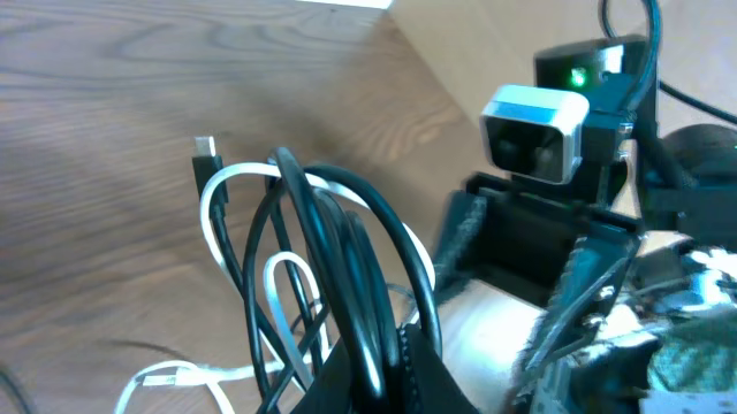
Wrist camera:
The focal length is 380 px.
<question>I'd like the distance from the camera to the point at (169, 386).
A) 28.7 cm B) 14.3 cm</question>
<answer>A)</answer>
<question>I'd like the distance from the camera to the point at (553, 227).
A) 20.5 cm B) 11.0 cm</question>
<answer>A)</answer>
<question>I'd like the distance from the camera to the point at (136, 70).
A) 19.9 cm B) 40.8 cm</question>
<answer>B)</answer>
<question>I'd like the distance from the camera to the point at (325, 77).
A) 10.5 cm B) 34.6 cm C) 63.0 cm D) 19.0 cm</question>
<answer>C)</answer>
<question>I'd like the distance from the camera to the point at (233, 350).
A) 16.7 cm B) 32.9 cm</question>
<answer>B)</answer>
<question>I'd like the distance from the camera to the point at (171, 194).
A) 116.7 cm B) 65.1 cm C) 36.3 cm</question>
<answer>C)</answer>
